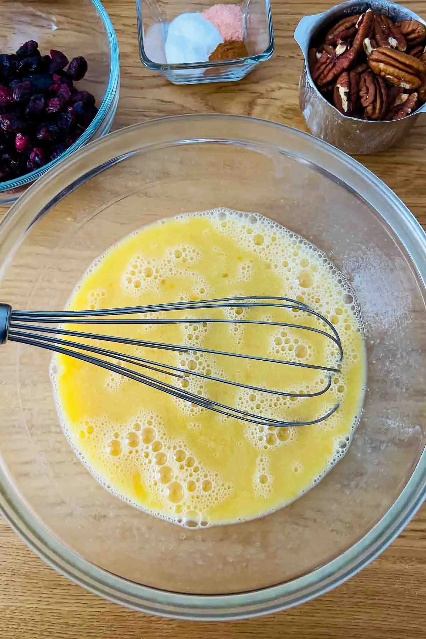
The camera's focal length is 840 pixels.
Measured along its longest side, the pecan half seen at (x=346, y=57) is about 1.9 in.
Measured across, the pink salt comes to 1.0 in.
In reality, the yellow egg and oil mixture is 6.9 in wide.
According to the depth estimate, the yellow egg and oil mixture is 18.0 in from the camera.
